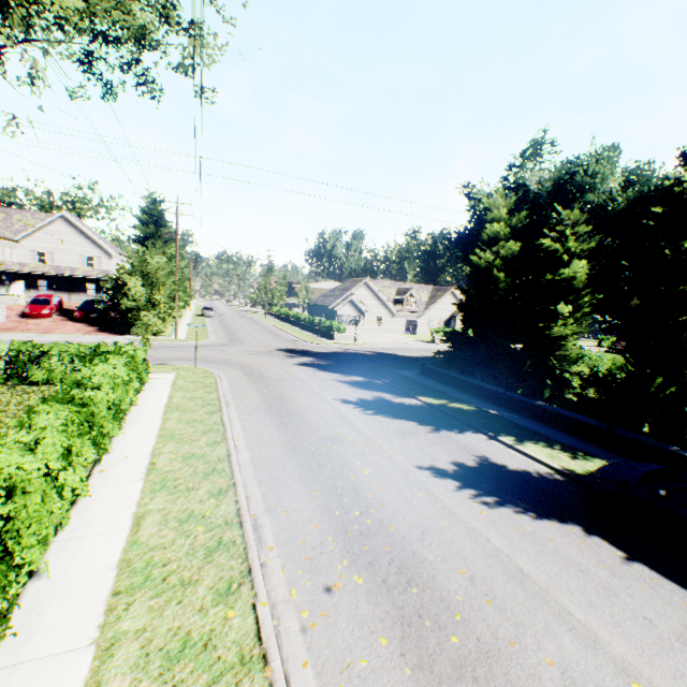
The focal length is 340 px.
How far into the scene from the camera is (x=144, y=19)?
37.6ft

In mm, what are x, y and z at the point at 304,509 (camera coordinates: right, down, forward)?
(-845, 3576, 7406)

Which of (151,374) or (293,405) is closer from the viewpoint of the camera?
(293,405)

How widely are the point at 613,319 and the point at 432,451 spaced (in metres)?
9.13

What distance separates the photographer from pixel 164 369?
18250mm

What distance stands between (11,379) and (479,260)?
73.1 ft

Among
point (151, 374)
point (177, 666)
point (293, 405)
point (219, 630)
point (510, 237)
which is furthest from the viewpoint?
point (510, 237)

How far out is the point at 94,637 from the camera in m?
4.32

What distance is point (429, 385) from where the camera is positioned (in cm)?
1922

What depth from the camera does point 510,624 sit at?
16.5 feet

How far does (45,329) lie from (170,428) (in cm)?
2625

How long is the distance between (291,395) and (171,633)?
11334 mm

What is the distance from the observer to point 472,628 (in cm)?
493

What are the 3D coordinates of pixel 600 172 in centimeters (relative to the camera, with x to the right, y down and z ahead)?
(1278, -851, 1708)

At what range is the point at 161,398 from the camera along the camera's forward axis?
13578 millimetres

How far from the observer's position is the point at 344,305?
151 feet

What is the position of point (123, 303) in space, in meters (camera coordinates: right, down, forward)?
(-10.69, -1.96, 16.73)

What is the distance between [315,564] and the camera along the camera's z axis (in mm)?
5914

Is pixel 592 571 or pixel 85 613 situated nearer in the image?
pixel 85 613

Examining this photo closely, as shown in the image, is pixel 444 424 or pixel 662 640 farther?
pixel 444 424

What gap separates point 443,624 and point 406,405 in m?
10.8

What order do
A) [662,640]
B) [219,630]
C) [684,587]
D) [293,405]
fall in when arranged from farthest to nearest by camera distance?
1. [293,405]
2. [684,587]
3. [662,640]
4. [219,630]

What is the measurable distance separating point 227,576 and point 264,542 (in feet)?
3.40
